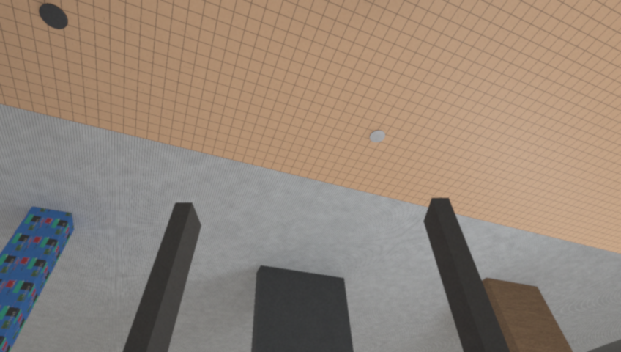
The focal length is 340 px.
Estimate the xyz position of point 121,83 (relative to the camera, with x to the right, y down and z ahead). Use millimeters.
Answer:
(-212, -103, 382)

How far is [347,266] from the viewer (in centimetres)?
231.3

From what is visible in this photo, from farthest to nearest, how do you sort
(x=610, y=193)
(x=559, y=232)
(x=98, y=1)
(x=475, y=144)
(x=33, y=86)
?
(x=559, y=232) > (x=610, y=193) > (x=475, y=144) > (x=33, y=86) > (x=98, y=1)

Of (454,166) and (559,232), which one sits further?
(559,232)

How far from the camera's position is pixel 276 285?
2.181m

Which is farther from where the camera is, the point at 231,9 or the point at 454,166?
the point at 454,166

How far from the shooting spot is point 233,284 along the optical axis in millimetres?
2410

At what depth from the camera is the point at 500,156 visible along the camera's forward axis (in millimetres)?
494

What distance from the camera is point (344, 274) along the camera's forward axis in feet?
7.845

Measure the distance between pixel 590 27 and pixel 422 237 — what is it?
6.133 ft

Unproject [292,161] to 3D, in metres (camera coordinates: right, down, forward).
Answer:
(-0.025, -0.020, 0.481)

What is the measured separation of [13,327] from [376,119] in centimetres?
178.0

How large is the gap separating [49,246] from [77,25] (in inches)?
67.26

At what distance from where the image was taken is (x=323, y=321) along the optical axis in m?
2.137

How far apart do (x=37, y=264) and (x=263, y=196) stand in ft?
3.490

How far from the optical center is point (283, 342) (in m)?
1.957

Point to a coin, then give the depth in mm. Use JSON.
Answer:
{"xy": [377, 136], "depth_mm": 452}

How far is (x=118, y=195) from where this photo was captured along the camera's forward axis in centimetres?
169.8
